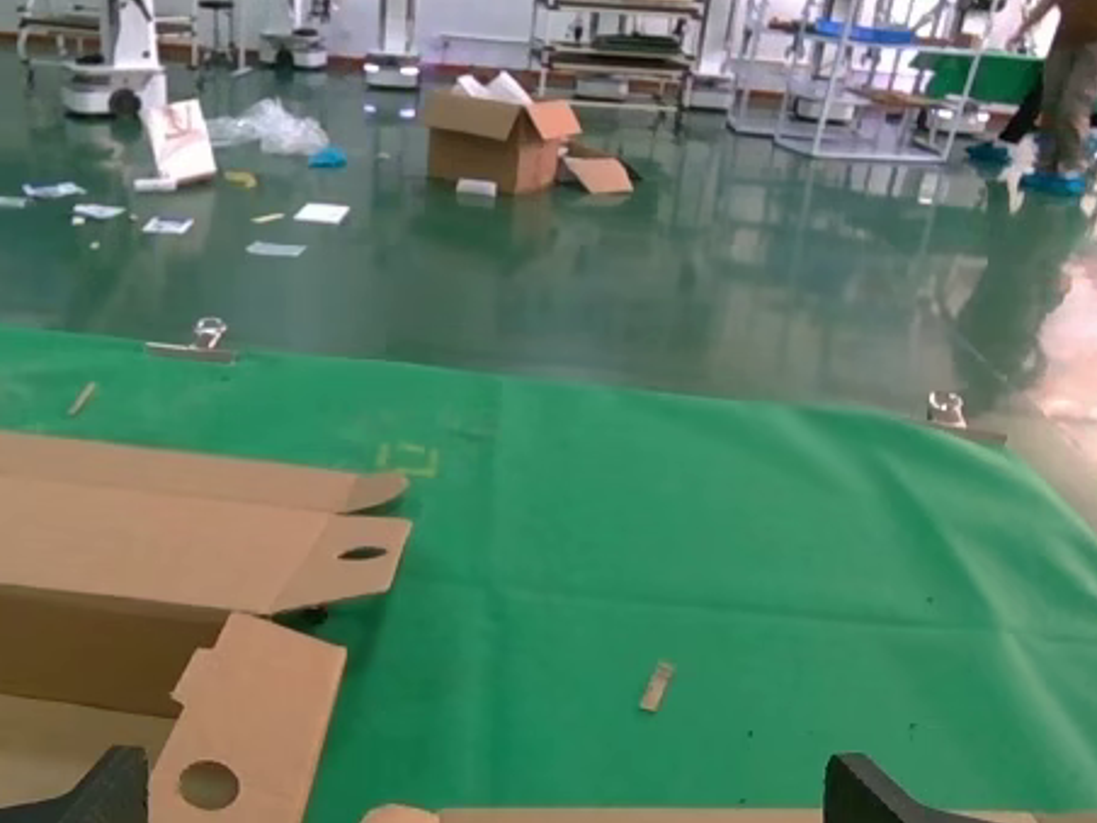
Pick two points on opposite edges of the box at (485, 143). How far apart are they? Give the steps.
Actual span ≈ 55.9 cm
Edges: (430, 138), (558, 150)
Span in pixels = sqrt((558 - 430)^2 + (150 - 138)^2) = 129 px
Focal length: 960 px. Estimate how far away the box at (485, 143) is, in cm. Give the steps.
Depth = focal length * actual span / span in pixels = 960 * 55.9 / 129 = 416.0 cm
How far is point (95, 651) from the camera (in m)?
0.403
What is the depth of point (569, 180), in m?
4.321
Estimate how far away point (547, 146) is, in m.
4.118
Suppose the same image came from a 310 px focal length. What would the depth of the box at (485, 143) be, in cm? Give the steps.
Depth = focal length * actual span / span in pixels = 310 * 55.9 / 129 = 134.3 cm
